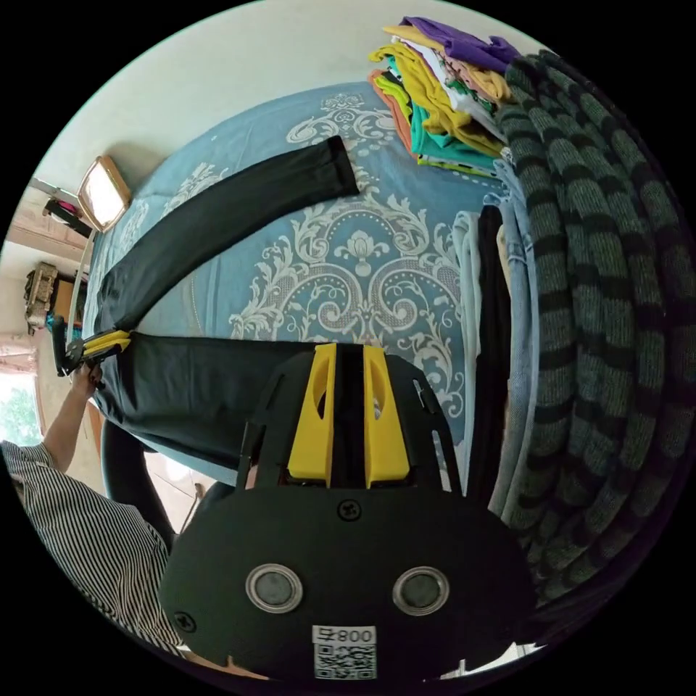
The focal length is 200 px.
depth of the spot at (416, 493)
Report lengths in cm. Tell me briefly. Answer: The spot at (416, 493) lies at roughly 4.8 cm from the camera.
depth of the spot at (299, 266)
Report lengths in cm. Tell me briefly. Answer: The spot at (299, 266) lies at roughly 26.0 cm from the camera.
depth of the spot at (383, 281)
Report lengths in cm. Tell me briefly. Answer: The spot at (383, 281) lies at roughly 24.2 cm from the camera.
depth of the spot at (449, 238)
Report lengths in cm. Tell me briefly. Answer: The spot at (449, 238) lies at roughly 23.0 cm from the camera.
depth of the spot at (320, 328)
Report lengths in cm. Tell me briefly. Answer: The spot at (320, 328) lies at roughly 25.2 cm from the camera.
